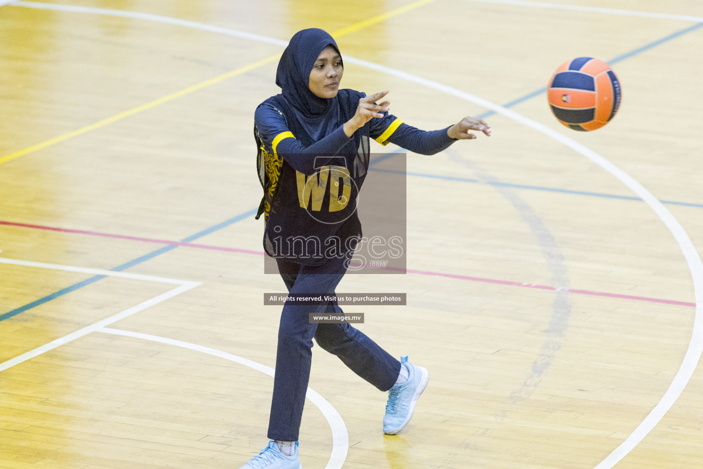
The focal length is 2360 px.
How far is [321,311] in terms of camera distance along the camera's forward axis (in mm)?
11007

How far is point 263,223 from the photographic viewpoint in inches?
713

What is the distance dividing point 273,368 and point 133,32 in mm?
14831

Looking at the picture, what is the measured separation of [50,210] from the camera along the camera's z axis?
18.4 metres

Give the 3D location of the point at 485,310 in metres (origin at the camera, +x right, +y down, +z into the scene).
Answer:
(0.86, 0.48, 15.12)

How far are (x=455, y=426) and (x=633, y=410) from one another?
39.1 inches

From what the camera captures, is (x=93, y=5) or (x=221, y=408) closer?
(x=221, y=408)

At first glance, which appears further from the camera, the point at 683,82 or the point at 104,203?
the point at 683,82

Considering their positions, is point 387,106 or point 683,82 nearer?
point 387,106

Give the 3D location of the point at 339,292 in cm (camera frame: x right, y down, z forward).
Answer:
(-8, 39, 1580)

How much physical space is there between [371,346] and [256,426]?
988 mm

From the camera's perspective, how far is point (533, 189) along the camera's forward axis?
19136 millimetres

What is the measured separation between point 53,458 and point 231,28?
56.4 ft

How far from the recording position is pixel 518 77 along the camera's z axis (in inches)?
974

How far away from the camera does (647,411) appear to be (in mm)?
12572

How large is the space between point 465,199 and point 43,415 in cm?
695

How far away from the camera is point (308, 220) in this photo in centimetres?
1091

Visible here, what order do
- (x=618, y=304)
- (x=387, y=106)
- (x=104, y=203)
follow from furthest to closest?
(x=104, y=203) → (x=618, y=304) → (x=387, y=106)

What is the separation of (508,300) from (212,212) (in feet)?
12.4

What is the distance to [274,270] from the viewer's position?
16528 mm

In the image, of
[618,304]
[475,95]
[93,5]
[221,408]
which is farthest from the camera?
[93,5]

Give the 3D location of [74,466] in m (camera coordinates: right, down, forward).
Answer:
(-1.35, 1.13, 11.47)

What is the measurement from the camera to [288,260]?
1112cm
